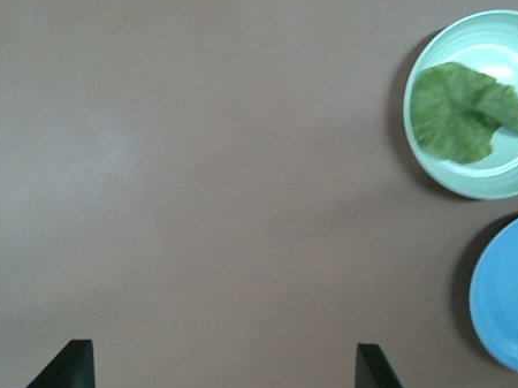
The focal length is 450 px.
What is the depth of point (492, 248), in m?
0.500
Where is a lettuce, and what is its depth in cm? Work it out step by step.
Location: (461, 105)
Edge pixels: (413, 132), (512, 87)
Span in pixels = √((512 − 413)² + (132 − 87)²) = 109 px
Actual span ≈ 11.5 cm
Distance from the camera = focal length × actual span ÷ span in pixels = 450 × 11.5 ÷ 109 = 47.5 cm
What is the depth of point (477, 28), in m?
0.475
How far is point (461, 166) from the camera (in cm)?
49.5
